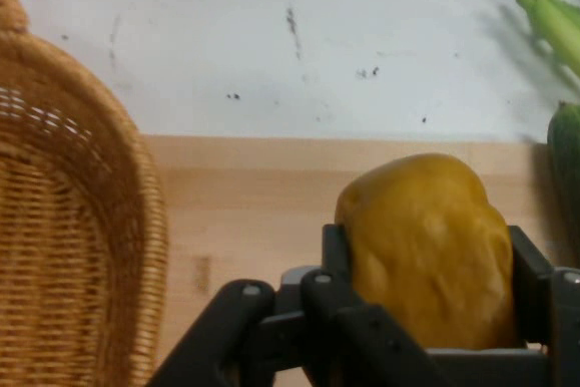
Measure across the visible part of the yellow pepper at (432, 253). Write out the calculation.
Actual span: about 4.0 cm
Edge pixels: (352, 261), (511, 246)
Apparent span = sqrt((511 - 352)^2 + (261 - 246)^2) = 160 px
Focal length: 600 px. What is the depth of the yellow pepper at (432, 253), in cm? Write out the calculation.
Depth = focal length * actual span / apparent span = 600 * 4.0 / 160 = 15.0 cm
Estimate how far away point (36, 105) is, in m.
0.316
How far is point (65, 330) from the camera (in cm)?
30.8
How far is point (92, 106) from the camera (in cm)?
28.5
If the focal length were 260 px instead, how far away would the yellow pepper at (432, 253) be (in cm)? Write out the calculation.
Depth = focal length * actual span / apparent span = 260 * 4.0 / 160 = 6.5 cm
